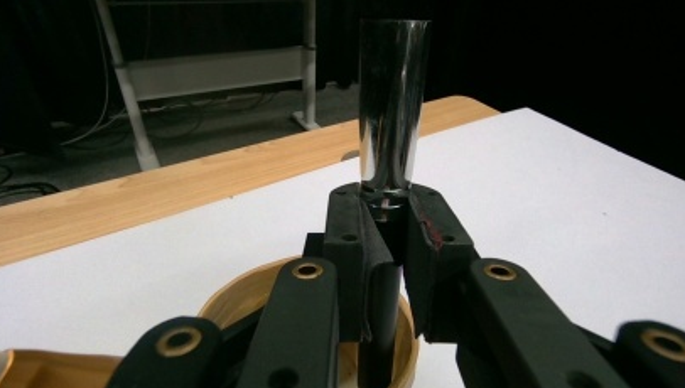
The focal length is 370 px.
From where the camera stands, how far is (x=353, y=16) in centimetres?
205.6

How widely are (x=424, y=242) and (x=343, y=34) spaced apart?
220.9cm

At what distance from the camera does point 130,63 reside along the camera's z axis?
4.343ft

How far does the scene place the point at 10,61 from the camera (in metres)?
1.109

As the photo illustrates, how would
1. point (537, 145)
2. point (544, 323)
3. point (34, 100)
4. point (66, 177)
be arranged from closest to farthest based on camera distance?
point (544, 323)
point (537, 145)
point (34, 100)
point (66, 177)

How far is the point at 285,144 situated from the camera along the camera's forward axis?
40.0 cm

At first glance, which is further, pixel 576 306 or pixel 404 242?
pixel 576 306

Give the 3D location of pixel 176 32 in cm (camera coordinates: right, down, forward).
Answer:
(-62.1, -60.2, 137.3)

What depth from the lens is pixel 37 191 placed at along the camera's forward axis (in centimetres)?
133.5

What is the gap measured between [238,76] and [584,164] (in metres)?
1.456

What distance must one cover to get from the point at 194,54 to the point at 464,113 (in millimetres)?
1285

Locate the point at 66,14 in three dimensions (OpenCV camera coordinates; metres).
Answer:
(-1.017, -0.663, 1.360)

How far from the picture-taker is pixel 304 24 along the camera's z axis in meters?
1.539

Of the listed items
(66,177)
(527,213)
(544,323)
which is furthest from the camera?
(66,177)

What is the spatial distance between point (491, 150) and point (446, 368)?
0.252 meters

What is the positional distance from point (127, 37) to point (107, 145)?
1.755 ft

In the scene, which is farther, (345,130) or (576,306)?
(345,130)

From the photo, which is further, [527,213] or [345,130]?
[345,130]

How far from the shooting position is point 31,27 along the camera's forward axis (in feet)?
4.342

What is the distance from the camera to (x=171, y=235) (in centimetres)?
25.5

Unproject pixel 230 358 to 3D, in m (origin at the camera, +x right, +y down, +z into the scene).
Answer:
(-0.020, 0.029, 0.064)

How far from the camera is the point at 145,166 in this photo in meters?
1.464

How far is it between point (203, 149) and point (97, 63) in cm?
52.1
